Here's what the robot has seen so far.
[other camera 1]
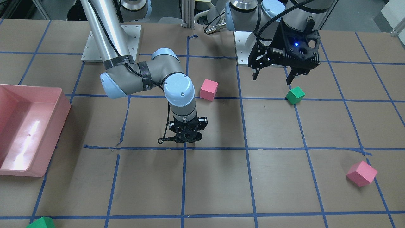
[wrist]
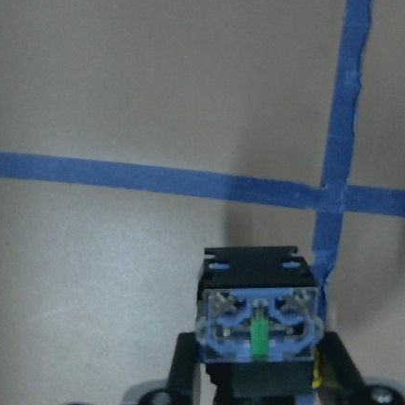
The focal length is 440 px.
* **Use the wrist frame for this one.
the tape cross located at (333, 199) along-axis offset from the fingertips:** 0.006 metres
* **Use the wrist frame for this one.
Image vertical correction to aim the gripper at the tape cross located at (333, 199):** up
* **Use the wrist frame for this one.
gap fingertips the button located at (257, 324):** 0.032 metres
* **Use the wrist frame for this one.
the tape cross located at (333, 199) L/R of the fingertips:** right
